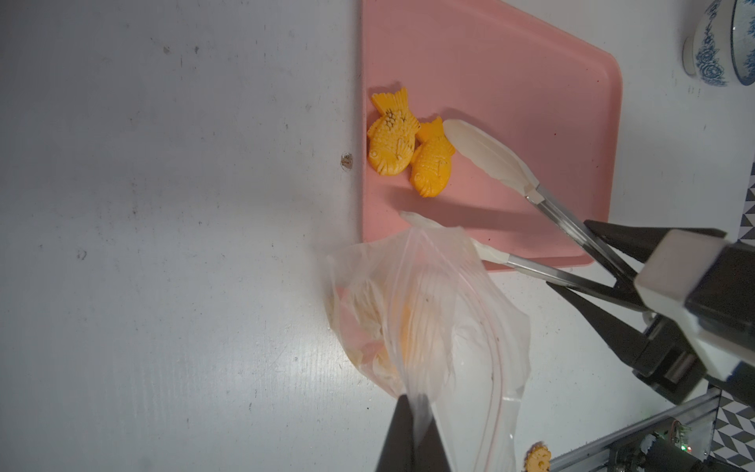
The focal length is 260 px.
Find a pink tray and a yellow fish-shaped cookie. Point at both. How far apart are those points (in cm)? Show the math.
Pink tray: pixel (486, 66), depth ≈ 24.9 cm
Yellow fish-shaped cookie: pixel (391, 131), depth ≈ 20.6 cm
Gap across the image ≈ 11.6 cm
Depth gap = 24.9 − 20.6 = 4.3 cm
Total distance = √(gap across the image² + depth gap²) = √(11.6² + 4.3²) = 12.4 cm
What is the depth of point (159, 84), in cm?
16.2
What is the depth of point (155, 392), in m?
0.177
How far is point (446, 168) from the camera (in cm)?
22.8
